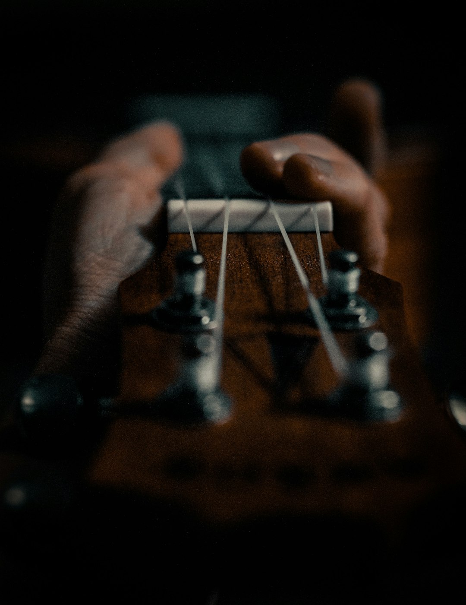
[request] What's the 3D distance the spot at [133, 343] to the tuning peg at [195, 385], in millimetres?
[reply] The estimated distance from the tuning peg at [195, 385] to the spot at [133, 343] is 21 mm.
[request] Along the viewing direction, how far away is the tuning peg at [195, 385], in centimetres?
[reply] Looking through the camera, the tuning peg at [195, 385] is about 16.5 cm away.
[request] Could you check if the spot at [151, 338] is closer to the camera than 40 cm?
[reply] yes
